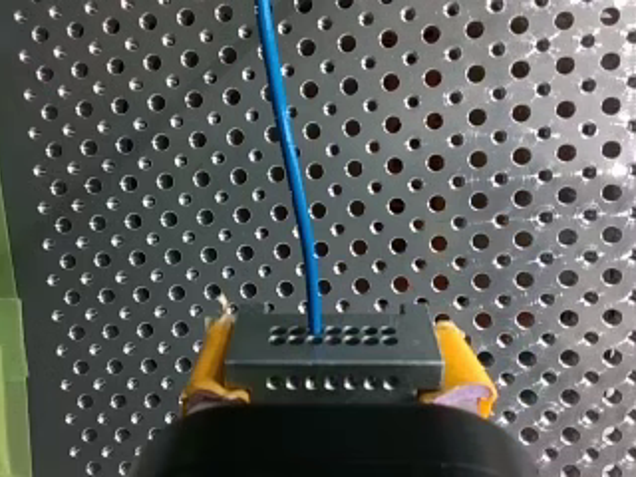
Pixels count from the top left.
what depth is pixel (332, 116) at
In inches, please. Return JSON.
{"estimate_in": 11.8}
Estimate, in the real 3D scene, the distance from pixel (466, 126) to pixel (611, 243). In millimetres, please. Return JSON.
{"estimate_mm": 89}
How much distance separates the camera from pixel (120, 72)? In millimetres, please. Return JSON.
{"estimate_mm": 317}
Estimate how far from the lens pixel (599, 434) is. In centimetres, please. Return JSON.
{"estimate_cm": 29.7}
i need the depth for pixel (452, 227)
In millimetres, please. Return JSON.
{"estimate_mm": 296}
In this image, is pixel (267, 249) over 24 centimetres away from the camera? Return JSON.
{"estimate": true}
